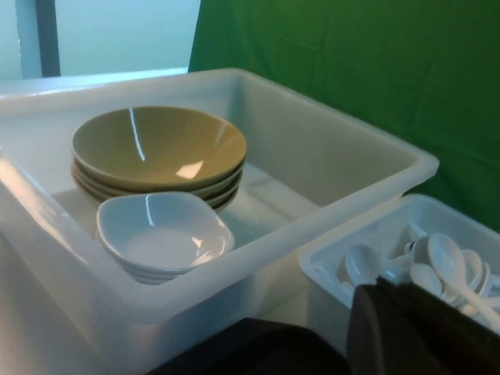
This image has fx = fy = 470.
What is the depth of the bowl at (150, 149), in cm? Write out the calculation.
True size ≈ 22.6 cm
Opposite edges: (72, 149), (246, 149)
Size in the image = 246 − 72 = 174 px
Depth = focal length × true size ÷ size in the image = 470 × 22.6 ÷ 174 = 61.0 cm
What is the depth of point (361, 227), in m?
0.577
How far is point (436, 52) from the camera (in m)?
0.639
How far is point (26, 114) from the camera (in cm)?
62.0
